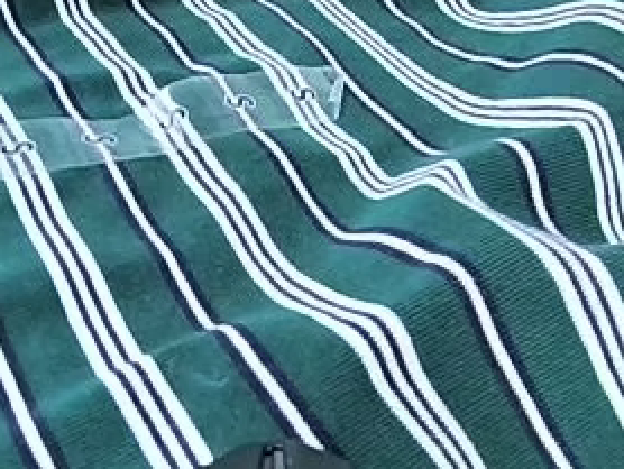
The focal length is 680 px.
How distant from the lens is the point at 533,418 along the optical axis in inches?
4.33

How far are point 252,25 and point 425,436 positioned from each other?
14.3 cm

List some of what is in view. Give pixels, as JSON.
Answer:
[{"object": "clear strip", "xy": [153, 129]}]

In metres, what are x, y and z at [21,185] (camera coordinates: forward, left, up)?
(0.152, 0.063, 0.010)

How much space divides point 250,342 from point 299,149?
65 mm

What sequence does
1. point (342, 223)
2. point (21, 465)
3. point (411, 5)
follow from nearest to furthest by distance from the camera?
point (21, 465), point (342, 223), point (411, 5)

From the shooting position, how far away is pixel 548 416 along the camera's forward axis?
111mm

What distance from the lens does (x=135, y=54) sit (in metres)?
0.20

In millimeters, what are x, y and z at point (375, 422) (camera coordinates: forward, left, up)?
(105, -10, -30)

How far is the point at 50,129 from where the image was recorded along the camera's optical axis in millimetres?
168

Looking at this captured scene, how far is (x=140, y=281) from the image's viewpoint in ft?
0.45

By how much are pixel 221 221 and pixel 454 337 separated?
0.06m

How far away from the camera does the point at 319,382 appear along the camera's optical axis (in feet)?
0.35

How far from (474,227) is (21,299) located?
8.7 cm

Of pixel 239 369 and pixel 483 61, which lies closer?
pixel 239 369

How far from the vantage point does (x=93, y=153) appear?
0.16 m

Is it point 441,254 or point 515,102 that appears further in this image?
point 515,102

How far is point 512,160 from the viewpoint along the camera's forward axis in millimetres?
164
